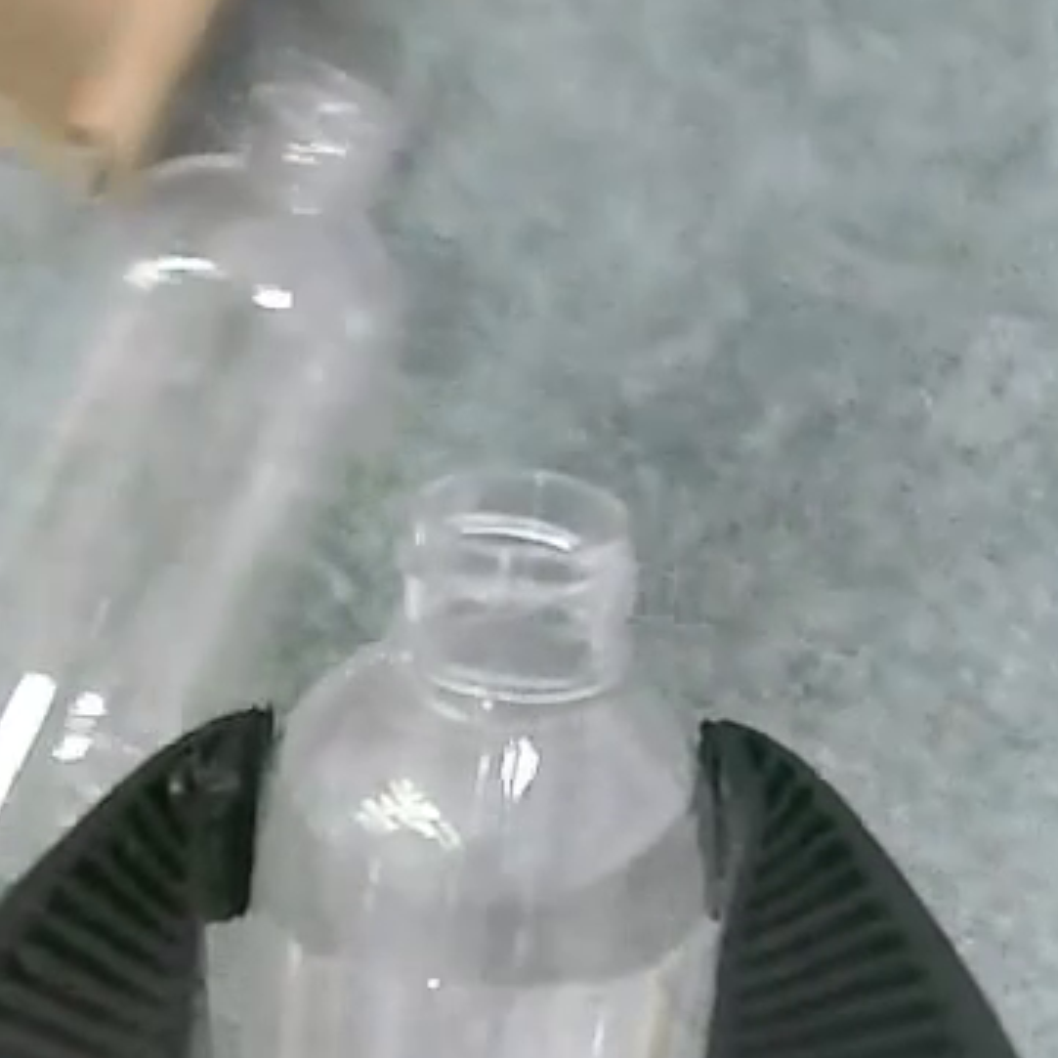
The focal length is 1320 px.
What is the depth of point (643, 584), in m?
0.223
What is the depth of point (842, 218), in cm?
22.1
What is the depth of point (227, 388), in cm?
20.1
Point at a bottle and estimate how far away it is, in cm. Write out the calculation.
Pixel: (124, 546)
Edge pixels: (41, 420), (304, 537)
Size in pixels = √((304 - 41)² + (537 - 420)²) = 288 px
Real size ≈ 4.2 cm
Depth = focal length · real size / size in pixels = 1320 · 4.2 / 288 = 19.2 cm
